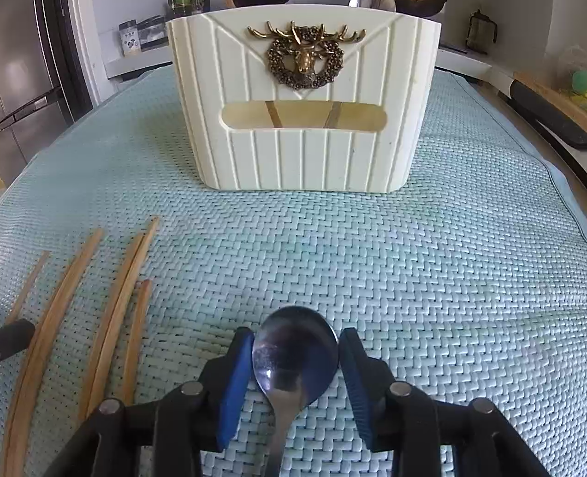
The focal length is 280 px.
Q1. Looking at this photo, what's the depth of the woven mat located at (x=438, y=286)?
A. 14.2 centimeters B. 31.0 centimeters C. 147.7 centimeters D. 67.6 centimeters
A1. A.

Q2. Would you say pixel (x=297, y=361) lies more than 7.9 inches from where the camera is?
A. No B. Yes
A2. A.

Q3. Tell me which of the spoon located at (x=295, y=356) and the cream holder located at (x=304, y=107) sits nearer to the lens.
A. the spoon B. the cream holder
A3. A.

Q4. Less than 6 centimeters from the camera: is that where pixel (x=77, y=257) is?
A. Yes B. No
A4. B.

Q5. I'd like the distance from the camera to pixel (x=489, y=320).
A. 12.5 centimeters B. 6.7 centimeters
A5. A.

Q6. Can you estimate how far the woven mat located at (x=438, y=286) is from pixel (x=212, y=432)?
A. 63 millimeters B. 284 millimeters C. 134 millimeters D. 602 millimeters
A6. C.

